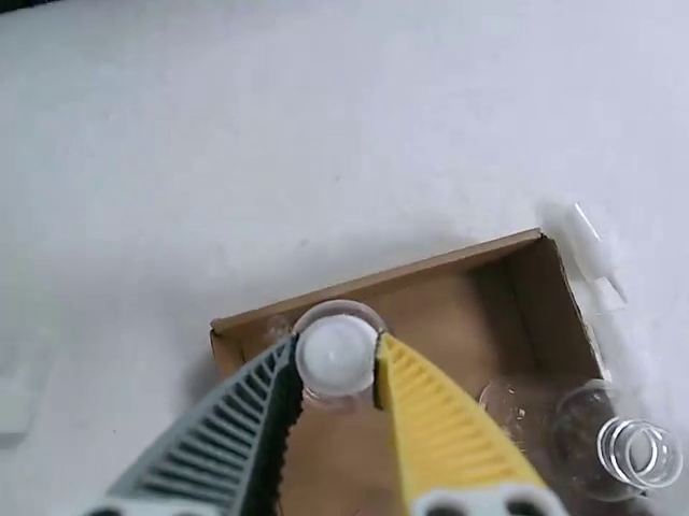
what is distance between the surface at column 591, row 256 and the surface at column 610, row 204 1.2 inches
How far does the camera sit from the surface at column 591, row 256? 9.9 inches
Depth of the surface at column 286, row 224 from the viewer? 10.3 inches
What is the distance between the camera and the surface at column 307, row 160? 10.5 inches
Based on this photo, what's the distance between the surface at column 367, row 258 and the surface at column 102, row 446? 6.6 inches
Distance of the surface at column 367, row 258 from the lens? 10.1 inches
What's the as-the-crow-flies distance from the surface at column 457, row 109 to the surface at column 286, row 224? 4.4 inches
